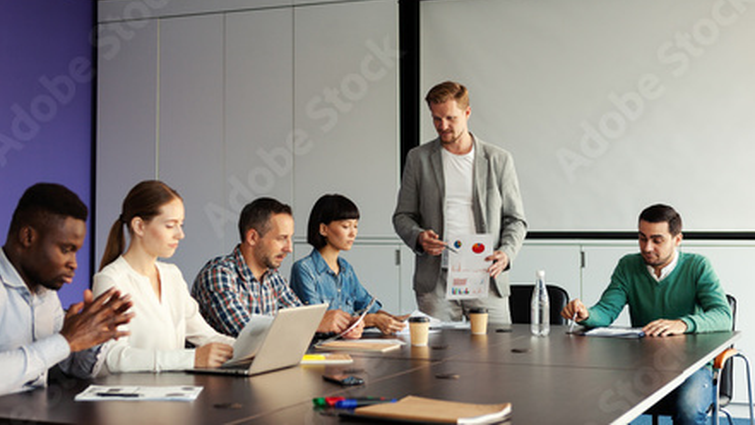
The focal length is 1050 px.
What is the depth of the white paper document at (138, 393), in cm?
258.4
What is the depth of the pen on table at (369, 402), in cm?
242.2
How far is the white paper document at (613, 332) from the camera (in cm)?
402.0
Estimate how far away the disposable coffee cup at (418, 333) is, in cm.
375.6
